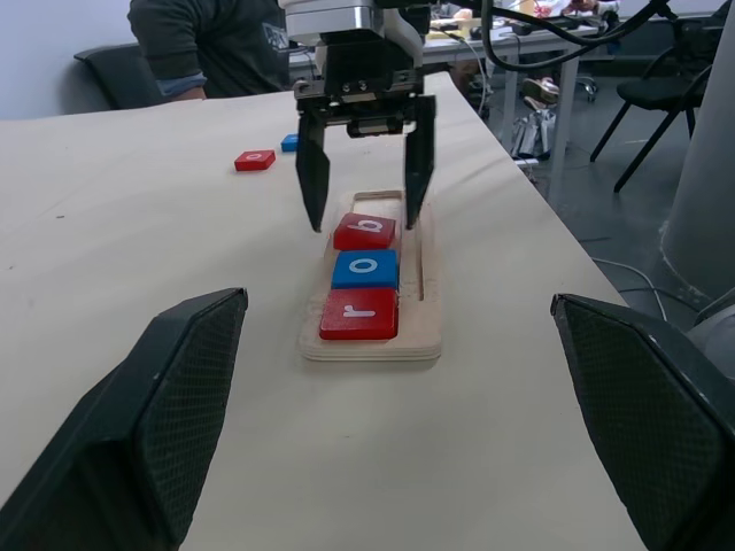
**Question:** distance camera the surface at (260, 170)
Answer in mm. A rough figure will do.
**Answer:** approx. 406 millimeters

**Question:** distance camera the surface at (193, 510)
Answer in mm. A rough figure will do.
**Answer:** approx. 73 millimeters

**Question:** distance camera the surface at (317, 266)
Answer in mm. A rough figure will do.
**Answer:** approx. 251 millimeters

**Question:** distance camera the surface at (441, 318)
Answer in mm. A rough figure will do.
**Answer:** approx. 208 millimeters

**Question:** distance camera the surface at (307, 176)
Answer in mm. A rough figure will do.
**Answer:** approx. 257 millimeters

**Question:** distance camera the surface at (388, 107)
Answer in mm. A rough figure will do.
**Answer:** approx. 254 millimeters

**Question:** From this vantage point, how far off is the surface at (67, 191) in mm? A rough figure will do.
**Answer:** approx. 417 millimeters

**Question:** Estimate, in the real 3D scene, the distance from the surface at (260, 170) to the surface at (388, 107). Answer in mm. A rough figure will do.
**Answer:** approx. 186 millimeters

